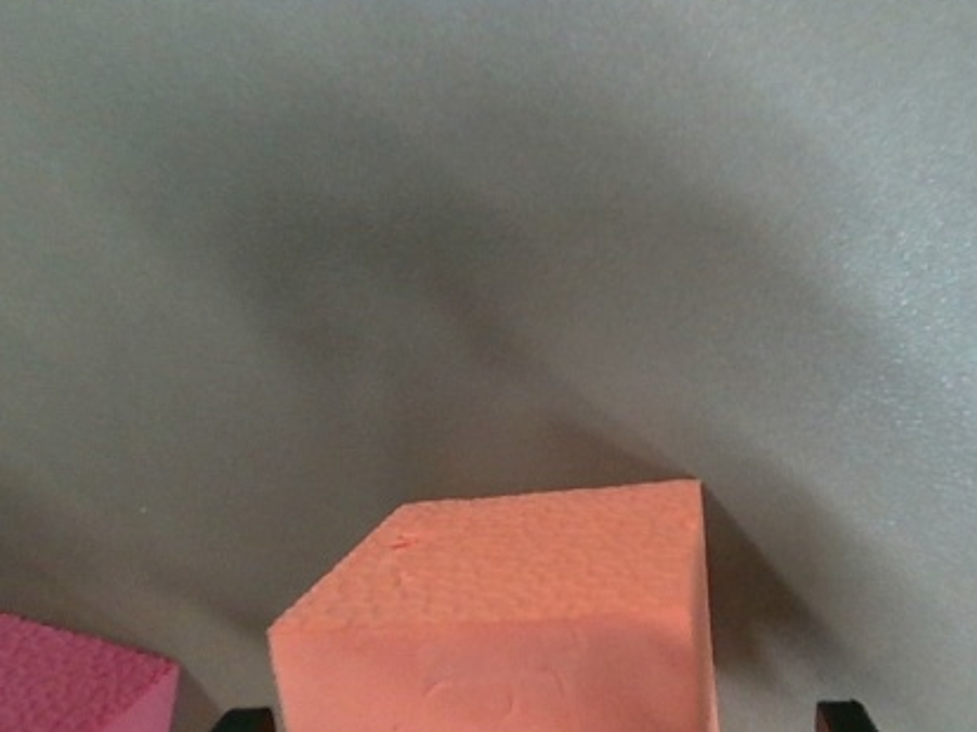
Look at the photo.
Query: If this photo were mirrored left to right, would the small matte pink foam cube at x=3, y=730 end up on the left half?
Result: No.
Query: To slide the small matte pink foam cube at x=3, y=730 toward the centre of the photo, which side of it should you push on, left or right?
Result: Left.
